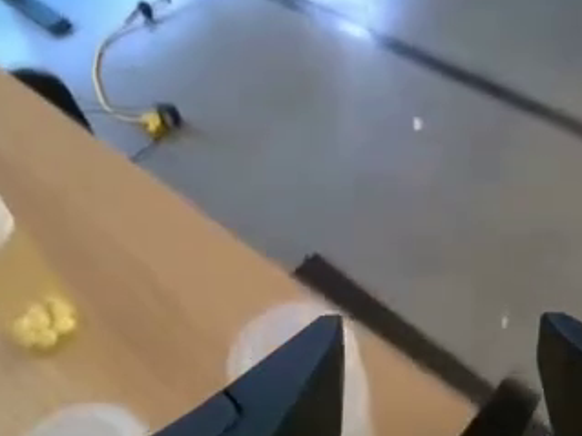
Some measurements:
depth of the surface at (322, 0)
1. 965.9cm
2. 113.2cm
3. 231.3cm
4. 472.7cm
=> 3
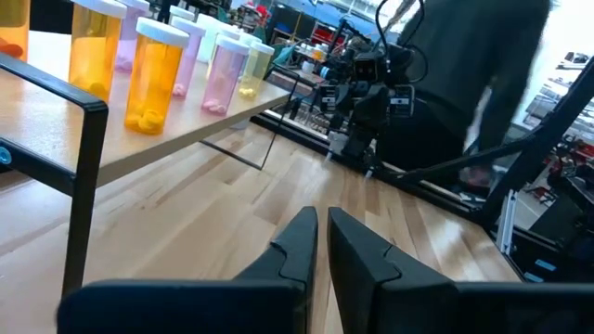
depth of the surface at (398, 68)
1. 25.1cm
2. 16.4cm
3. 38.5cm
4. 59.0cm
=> 4
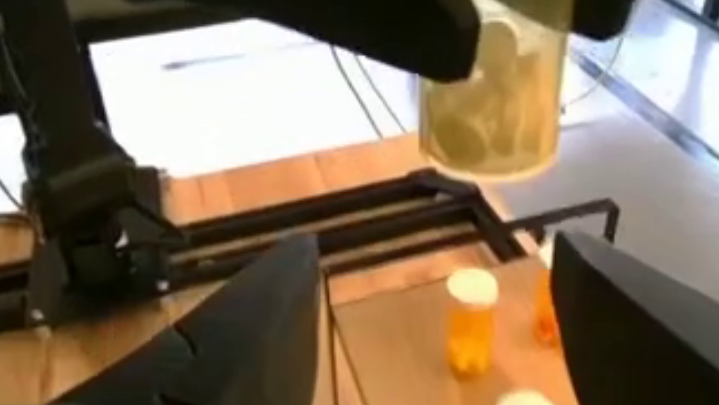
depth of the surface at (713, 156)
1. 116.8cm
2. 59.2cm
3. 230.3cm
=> 3
